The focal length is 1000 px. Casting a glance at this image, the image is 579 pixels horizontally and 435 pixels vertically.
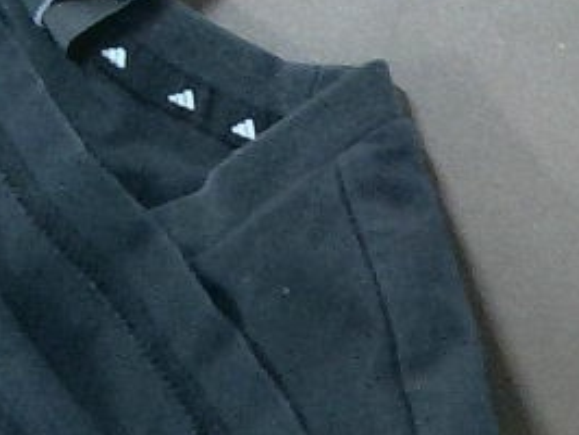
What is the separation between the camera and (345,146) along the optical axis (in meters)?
0.21

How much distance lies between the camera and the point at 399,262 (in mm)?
205

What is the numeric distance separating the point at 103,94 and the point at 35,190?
2.8 cm

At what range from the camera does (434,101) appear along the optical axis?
0.709 feet

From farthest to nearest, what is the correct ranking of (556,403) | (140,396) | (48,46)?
(48,46) > (140,396) > (556,403)

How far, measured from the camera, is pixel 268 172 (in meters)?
0.22

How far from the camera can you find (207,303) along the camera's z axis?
8.60 inches

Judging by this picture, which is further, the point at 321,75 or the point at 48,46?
the point at 48,46

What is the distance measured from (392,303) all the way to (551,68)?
0.06 m

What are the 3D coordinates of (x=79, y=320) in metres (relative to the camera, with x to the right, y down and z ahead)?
(-0.046, 0.023, 0.229)

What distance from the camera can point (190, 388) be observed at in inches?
8.59

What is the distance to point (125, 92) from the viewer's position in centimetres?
24.3

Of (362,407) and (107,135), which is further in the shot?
(107,135)

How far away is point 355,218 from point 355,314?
0.066ft

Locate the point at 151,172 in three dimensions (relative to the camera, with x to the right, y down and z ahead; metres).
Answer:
(-0.031, -0.010, 0.233)

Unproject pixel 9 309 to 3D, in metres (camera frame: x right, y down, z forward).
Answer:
(-0.062, 0.021, 0.234)

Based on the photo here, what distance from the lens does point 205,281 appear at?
221 millimetres

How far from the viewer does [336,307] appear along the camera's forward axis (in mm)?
208

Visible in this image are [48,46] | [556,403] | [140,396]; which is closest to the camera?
[556,403]

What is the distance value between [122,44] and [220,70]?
26mm

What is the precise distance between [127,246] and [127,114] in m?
0.04

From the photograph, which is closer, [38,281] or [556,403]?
[556,403]
